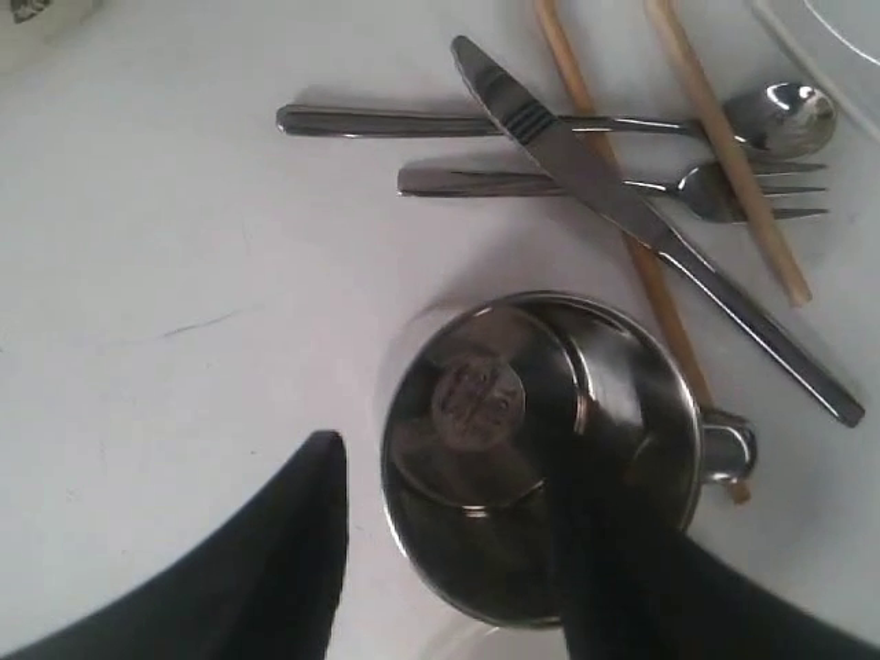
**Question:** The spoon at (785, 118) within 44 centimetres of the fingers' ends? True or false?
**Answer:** true

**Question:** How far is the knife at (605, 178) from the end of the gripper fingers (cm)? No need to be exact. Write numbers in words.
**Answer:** sixteen centimetres

